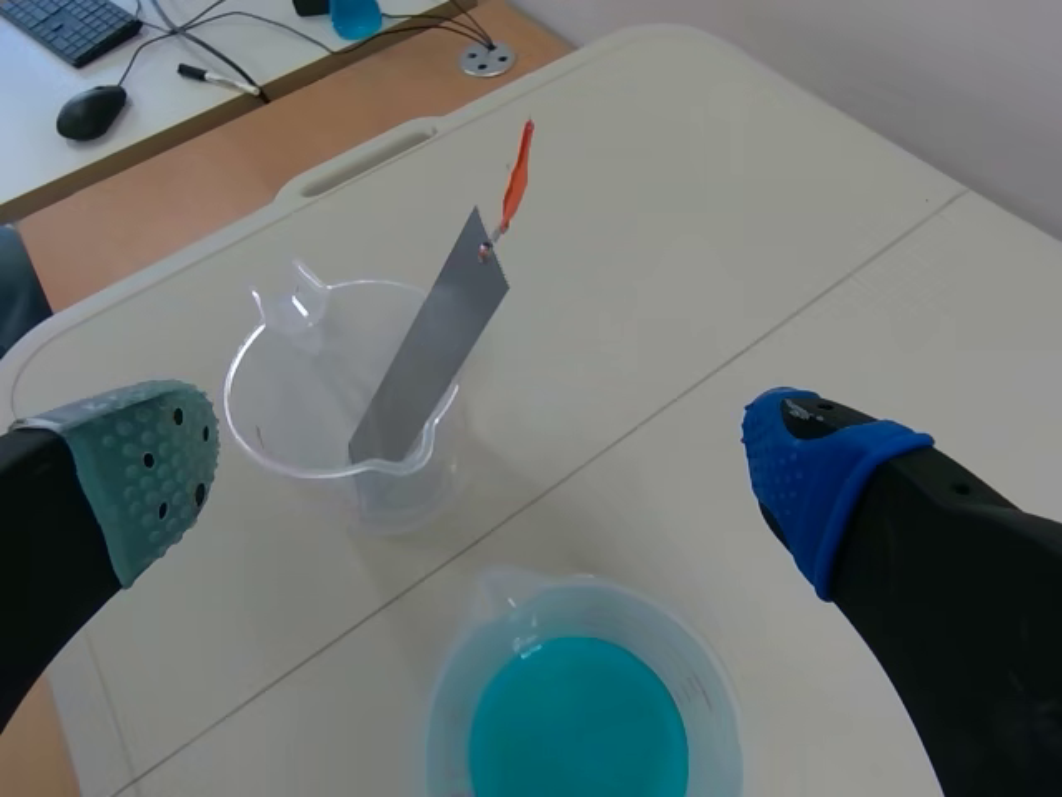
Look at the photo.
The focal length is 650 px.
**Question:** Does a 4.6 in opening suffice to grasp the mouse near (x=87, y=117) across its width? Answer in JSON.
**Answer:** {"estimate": true}

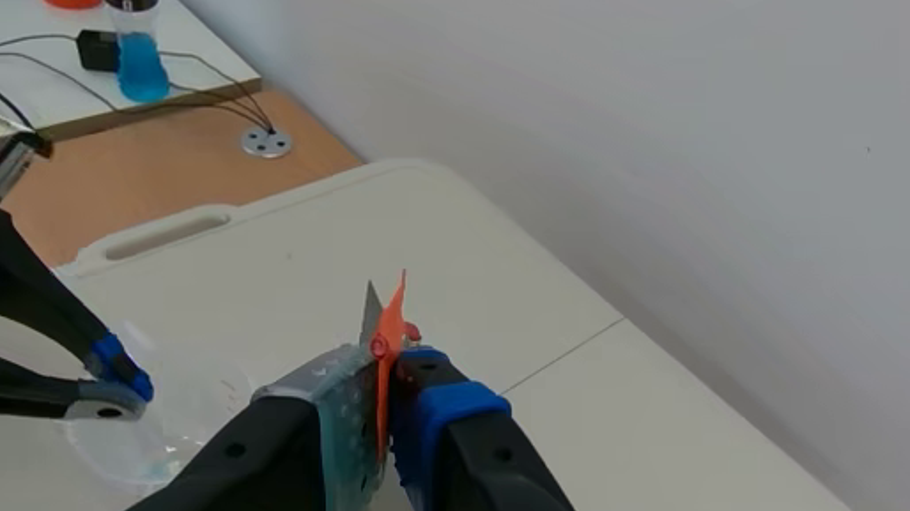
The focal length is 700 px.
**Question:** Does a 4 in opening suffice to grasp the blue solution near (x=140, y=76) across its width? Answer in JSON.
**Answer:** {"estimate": true}

